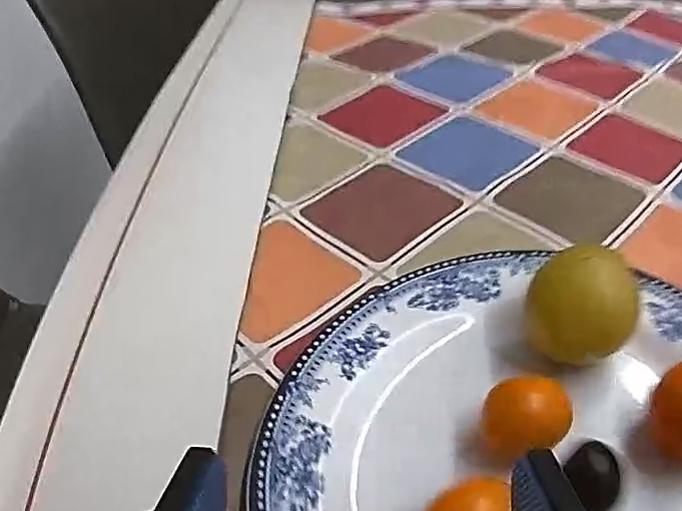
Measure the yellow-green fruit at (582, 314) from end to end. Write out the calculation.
Actual span: about 4.7 cm
Opposite edges: (582, 244), (582, 364)
Span in the image = 364 - 244 = 120 px
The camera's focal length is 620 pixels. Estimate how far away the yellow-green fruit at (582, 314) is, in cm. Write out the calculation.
Depth = focal length * actual span / span in the image = 620 * 4.7 / 120 = 24.3 cm
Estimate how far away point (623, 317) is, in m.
0.225
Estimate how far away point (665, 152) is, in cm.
35.5
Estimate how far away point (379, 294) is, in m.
0.276
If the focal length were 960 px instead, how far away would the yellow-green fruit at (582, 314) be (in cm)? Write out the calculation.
Depth = focal length * actual span / span in the image = 960 * 4.7 / 120 = 37.6 cm
